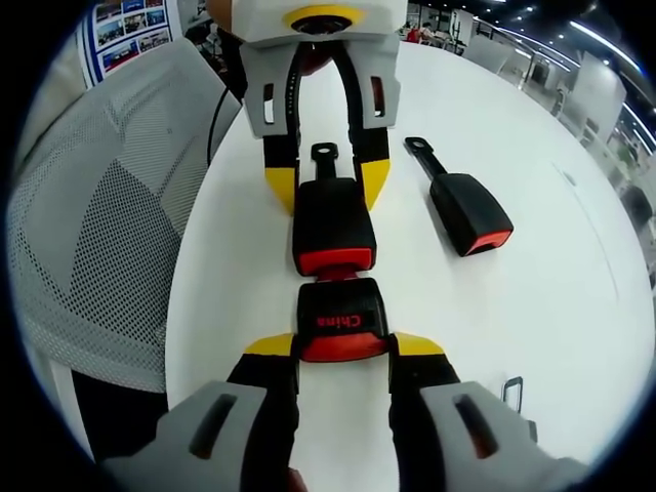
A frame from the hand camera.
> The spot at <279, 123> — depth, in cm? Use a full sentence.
Along the camera's viewing axis, the spot at <279, 123> is 11.0 centimetres out.
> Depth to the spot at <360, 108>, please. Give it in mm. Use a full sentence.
From the viewpoint of this photo, the spot at <360, 108> is 111 millimetres away.
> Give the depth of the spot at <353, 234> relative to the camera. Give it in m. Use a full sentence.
The camera is separated from the spot at <353, 234> by 0.128 metres.
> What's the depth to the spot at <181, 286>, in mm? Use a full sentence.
Relative to the camera, the spot at <181, 286> sits at a depth of 142 millimetres.
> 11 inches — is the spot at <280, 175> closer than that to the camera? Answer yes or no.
yes
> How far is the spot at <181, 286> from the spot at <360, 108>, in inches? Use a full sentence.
Taking depth into account, the spot at <181, 286> and the spot at <360, 108> are 7.2 inches apart.
